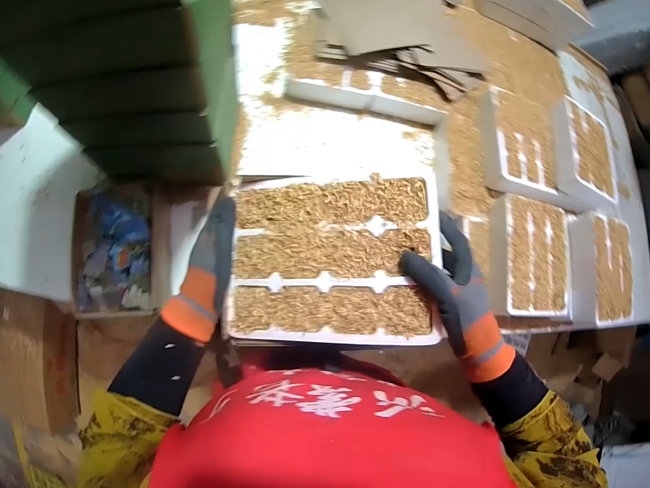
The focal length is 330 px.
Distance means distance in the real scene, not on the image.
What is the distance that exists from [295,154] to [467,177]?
14.57 inches

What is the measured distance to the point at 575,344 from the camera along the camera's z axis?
177.1cm

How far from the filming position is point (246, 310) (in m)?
0.365

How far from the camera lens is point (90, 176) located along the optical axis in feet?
1.877

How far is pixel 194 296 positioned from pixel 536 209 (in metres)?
0.656

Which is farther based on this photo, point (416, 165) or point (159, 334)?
point (416, 165)

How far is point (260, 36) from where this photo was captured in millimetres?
736

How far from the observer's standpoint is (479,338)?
27.8 cm

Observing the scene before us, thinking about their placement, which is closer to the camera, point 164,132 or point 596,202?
point 164,132

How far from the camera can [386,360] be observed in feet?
4.715

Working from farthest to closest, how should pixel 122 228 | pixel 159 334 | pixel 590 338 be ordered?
1. pixel 590 338
2. pixel 122 228
3. pixel 159 334

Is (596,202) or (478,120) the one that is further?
(596,202)

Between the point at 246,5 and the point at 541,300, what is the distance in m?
1.034

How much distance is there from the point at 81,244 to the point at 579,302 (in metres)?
1.029

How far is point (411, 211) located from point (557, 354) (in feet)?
7.102

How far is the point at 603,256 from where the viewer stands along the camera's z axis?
52.3cm

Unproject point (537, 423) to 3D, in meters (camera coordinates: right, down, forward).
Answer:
(0.212, 0.185, 0.251)

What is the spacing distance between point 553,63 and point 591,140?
55.0cm

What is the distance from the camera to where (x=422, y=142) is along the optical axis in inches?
29.51

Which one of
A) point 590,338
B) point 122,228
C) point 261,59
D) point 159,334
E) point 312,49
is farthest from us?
point 590,338

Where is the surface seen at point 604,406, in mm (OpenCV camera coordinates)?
(2107, 1255, 1623)

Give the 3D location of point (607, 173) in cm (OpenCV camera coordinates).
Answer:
(69.5, -18.4, 59.0)

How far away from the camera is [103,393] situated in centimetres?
26.0
